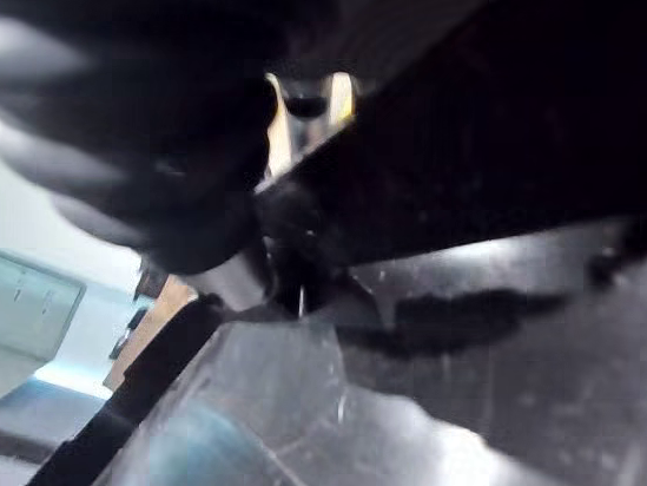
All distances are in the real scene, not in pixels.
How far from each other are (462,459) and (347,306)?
0.165ft

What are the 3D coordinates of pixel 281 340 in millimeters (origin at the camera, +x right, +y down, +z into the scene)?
(-15, 34, 129)

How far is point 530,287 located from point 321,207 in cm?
5.5

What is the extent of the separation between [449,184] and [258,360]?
9.6 cm

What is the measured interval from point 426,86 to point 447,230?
0.035 meters

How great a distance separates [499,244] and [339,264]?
1.84 inches

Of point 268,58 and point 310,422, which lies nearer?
point 268,58

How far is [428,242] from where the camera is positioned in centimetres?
10.1

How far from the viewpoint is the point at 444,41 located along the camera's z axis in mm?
77

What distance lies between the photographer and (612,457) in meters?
0.059

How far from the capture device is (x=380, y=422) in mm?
88

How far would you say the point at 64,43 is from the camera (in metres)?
0.043

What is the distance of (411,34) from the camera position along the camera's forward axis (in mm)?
74

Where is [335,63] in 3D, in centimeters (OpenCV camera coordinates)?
(0.2, -3.8, 8.1)

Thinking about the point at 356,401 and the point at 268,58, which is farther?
the point at 356,401

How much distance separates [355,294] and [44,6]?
92 millimetres

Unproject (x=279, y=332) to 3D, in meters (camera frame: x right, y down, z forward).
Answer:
(-0.015, 0.031, 0.130)

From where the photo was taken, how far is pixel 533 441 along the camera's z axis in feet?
0.218

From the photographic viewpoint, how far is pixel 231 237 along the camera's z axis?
0.078 metres

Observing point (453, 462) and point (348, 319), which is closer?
point (453, 462)

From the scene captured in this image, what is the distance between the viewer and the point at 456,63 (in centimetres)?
7.8
